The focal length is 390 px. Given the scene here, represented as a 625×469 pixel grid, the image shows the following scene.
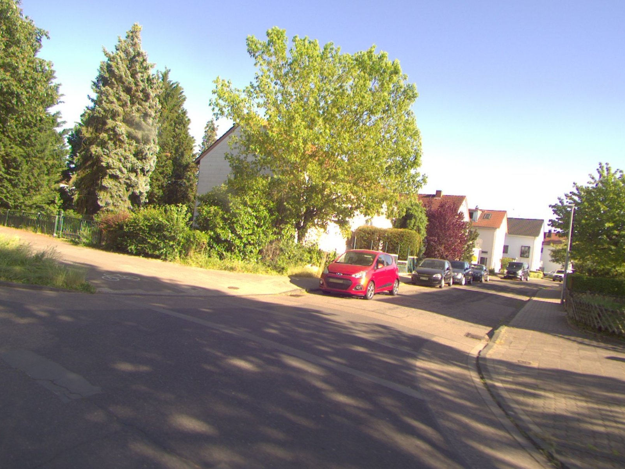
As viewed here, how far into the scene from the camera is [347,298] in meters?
12.0

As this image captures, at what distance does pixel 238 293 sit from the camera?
33.9 feet

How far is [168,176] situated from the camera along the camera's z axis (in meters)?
38.6

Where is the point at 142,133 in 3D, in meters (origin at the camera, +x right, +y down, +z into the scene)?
(-13.10, -7.49, 29.98)

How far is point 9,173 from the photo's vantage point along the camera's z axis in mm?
22422

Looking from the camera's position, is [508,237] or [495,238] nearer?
[495,238]

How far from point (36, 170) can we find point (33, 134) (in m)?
2.14

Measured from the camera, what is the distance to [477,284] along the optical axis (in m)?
27.7

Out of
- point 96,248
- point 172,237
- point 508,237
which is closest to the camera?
point 172,237

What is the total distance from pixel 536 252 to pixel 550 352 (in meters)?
67.7

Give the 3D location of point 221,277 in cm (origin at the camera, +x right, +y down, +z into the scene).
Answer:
(-289, 132, 1223)

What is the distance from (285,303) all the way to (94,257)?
7.54m

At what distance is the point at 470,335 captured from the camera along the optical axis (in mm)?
8714

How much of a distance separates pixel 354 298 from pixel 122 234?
929cm

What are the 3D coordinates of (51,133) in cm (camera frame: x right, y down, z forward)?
(-1622, -602, 2419)

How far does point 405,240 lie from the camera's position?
2597cm

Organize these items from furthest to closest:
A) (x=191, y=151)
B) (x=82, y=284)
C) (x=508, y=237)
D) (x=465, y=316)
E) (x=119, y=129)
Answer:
(x=508, y=237) → (x=191, y=151) → (x=119, y=129) → (x=465, y=316) → (x=82, y=284)

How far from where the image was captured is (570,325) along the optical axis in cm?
1082

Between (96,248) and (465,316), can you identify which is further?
(96,248)

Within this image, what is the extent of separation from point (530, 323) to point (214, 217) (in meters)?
11.1

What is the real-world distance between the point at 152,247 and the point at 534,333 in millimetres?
12243

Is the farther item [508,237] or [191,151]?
[508,237]

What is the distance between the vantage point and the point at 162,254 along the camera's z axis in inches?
548
